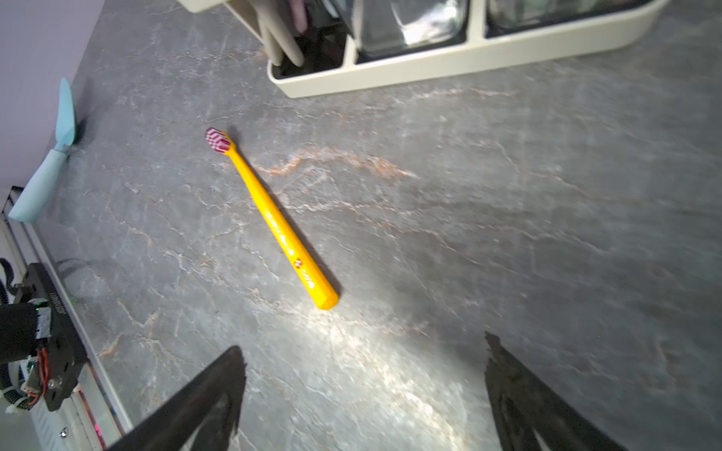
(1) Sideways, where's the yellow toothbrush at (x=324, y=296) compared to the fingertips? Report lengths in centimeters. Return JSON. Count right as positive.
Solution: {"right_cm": -2.5}
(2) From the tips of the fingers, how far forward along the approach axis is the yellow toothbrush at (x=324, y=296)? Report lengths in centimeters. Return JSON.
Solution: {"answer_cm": 6.0}
